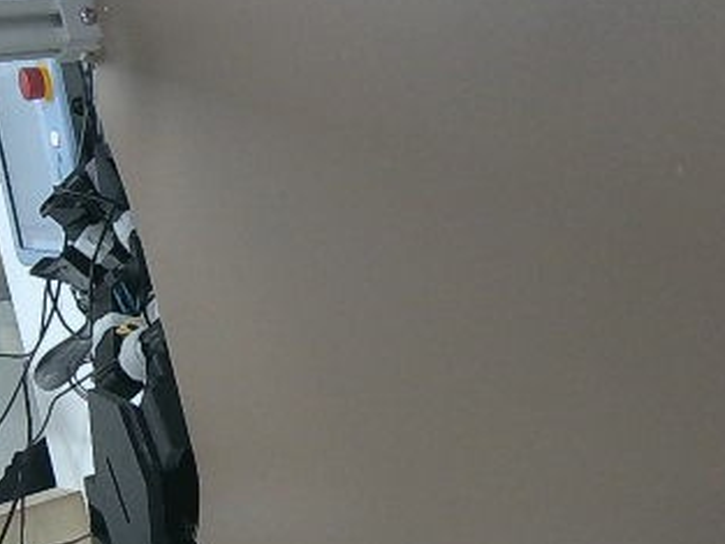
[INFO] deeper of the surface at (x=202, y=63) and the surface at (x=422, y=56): surface at (x=202, y=63)
